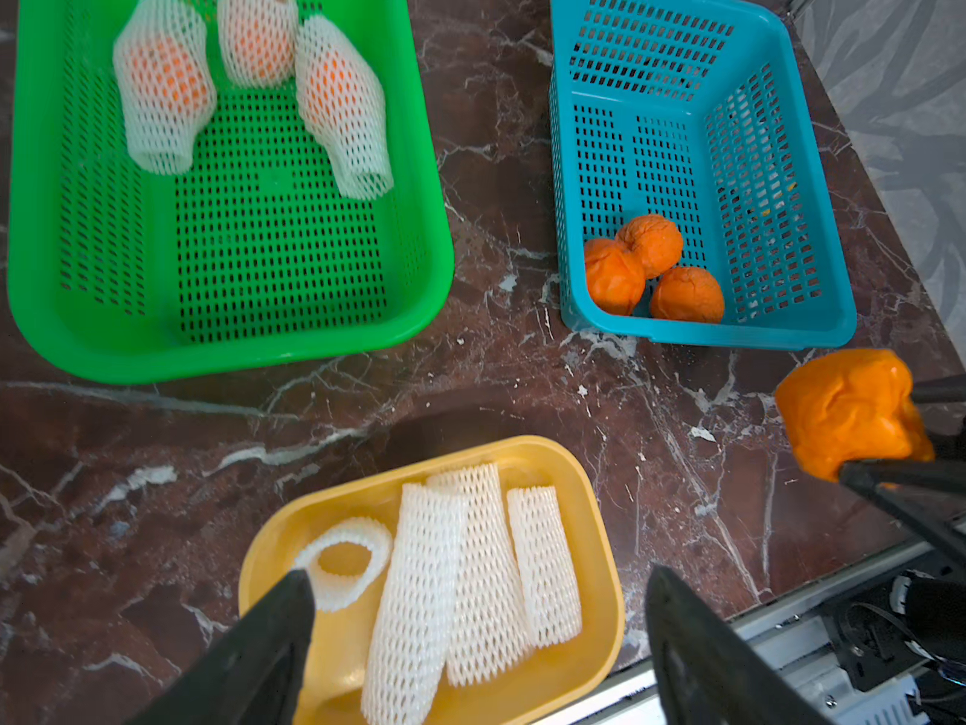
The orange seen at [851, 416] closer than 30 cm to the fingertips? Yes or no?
yes
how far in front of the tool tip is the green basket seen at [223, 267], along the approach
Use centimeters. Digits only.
29.1
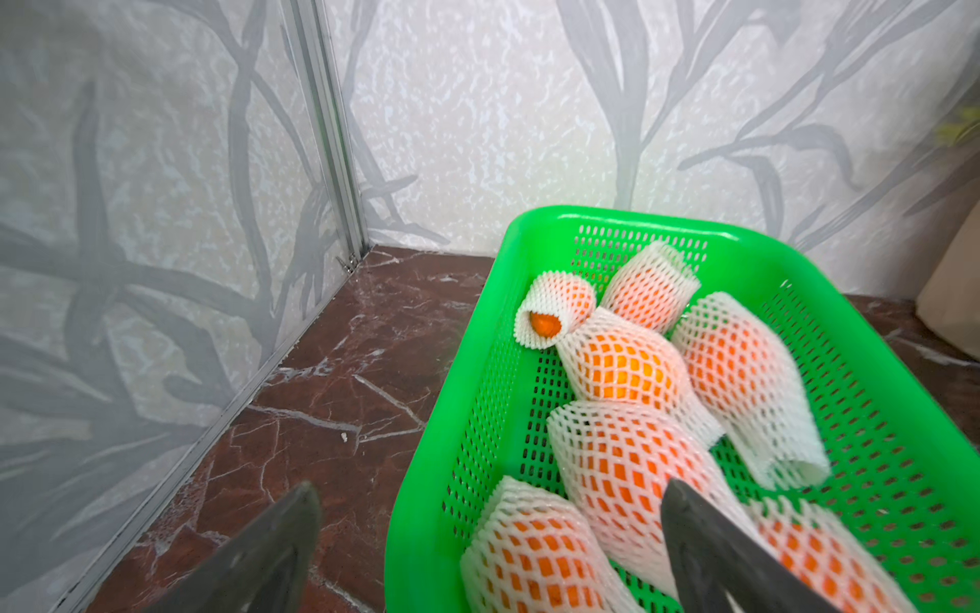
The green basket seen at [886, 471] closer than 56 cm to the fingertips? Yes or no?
yes
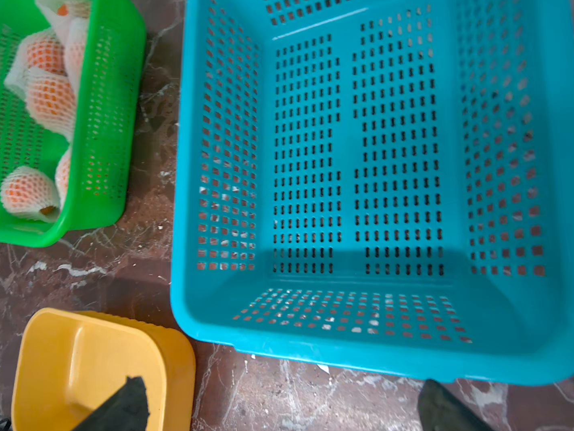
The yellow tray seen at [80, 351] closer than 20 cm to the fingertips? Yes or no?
no
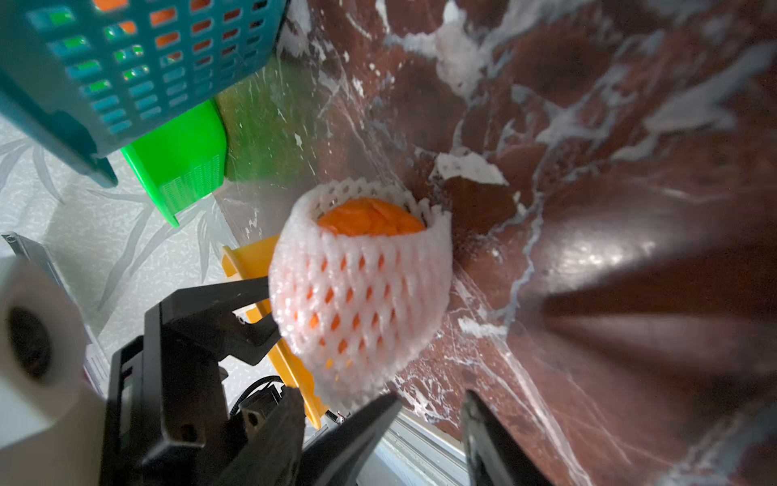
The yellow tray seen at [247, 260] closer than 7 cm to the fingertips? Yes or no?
no
